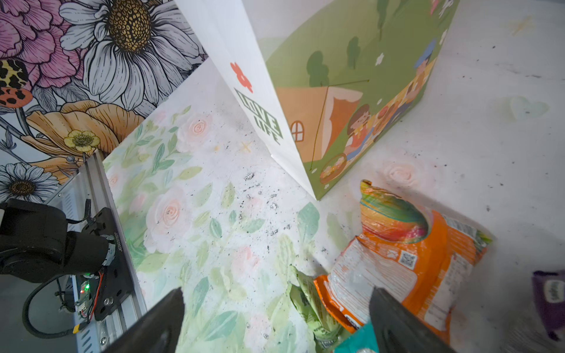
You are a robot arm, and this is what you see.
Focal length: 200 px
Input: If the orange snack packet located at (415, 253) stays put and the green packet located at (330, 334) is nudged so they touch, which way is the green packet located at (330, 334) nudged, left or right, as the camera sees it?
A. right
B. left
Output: A
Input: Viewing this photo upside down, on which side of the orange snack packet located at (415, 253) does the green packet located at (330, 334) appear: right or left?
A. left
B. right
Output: B
